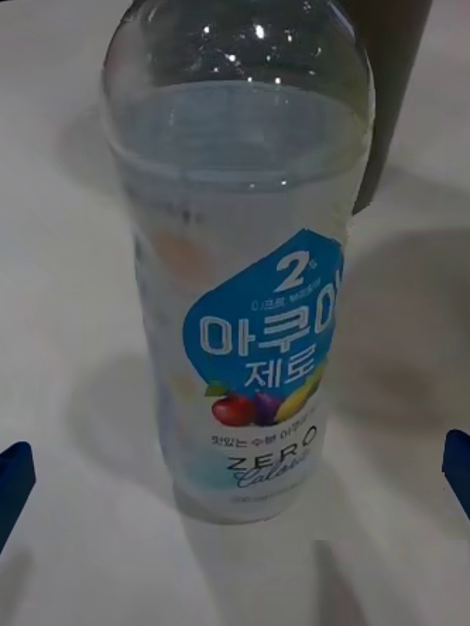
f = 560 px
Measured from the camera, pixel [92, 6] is 74.5 centimetres away.
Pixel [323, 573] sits 20.3 centimetres from the camera.
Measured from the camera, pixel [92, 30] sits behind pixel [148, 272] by 52.6 centimetres.
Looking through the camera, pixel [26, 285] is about 31.7 centimetres away.
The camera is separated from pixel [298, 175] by 11.3 centimetres.
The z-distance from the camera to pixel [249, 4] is 10.3 centimetres.
